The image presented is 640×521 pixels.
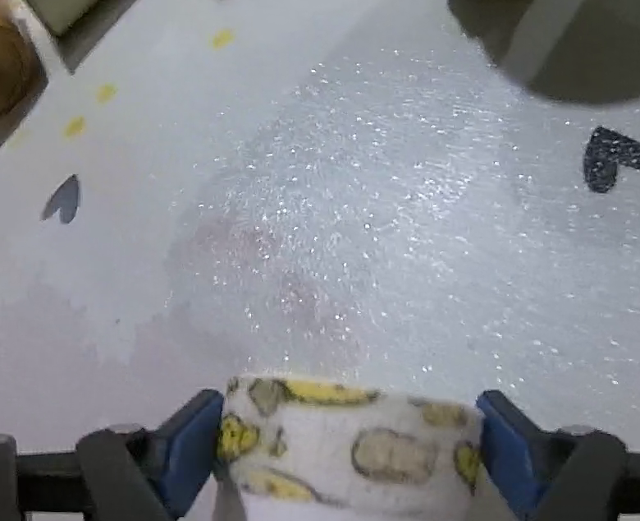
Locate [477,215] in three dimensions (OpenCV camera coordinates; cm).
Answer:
(5.2, -1.5, 19.5)

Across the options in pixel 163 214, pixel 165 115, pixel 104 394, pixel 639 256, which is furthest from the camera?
pixel 165 115

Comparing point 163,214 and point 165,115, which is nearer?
point 163,214

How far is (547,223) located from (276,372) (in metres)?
0.101

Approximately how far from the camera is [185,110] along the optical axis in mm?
277

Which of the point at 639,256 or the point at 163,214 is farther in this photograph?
the point at 163,214

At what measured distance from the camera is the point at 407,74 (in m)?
0.231

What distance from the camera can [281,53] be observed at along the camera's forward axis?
26.6 cm

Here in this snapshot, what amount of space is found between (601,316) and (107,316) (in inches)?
7.50

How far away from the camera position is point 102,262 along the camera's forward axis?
260mm

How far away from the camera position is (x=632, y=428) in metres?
0.149

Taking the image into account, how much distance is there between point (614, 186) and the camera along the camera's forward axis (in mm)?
178

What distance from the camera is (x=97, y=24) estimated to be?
0.354 metres

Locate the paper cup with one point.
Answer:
[350, 463]

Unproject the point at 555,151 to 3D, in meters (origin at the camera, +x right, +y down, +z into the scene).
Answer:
(0.079, -0.036, 0.192)

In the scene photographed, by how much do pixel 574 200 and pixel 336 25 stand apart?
0.137m

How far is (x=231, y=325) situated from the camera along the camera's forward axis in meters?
0.218
